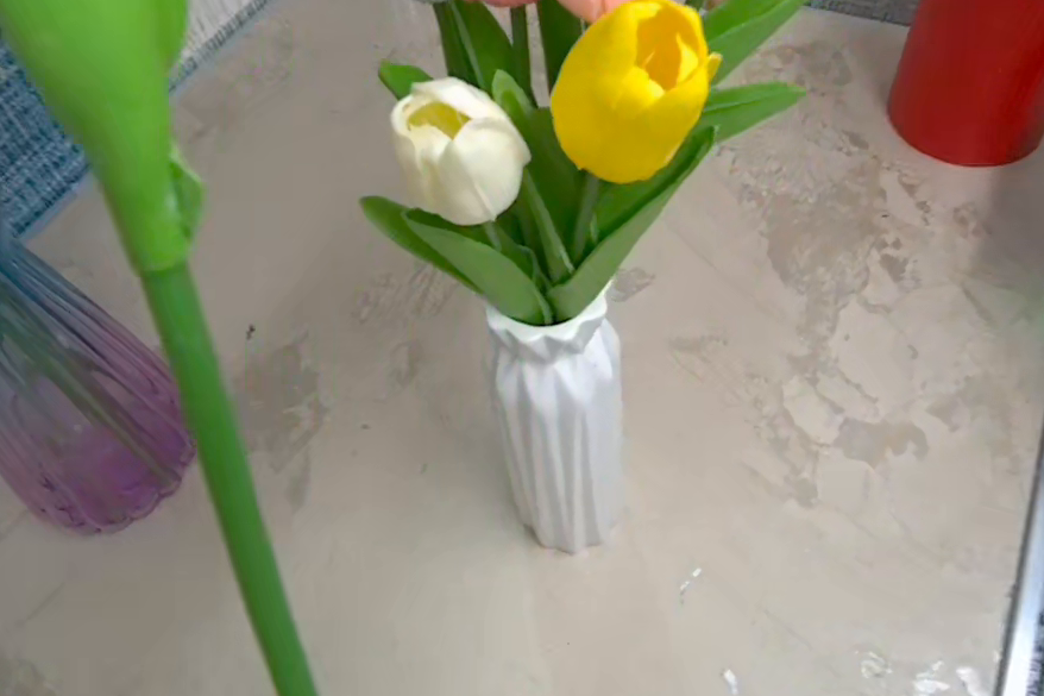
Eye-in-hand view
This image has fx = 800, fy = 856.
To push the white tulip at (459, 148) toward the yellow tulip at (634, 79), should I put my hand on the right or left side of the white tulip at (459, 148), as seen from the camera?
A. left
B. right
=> A. left
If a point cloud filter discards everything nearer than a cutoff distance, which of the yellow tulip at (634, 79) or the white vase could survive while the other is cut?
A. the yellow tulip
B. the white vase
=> B. the white vase
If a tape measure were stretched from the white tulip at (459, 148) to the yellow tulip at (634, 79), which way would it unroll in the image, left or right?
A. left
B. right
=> B. right
